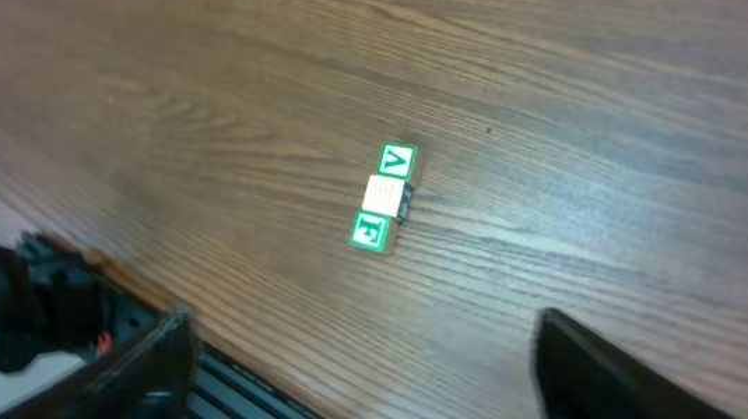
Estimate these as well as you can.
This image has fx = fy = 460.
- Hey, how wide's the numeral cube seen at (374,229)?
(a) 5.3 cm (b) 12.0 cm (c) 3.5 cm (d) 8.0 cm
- (c) 3.5 cm
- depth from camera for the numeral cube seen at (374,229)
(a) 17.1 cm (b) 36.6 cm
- (b) 36.6 cm
